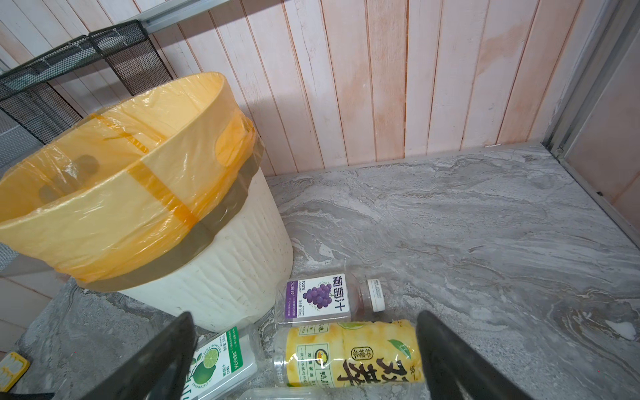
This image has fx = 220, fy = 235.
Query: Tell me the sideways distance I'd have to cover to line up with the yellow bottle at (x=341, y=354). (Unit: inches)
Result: Right: 1.7 in
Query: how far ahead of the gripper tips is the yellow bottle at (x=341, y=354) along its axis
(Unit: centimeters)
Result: 8.8 cm
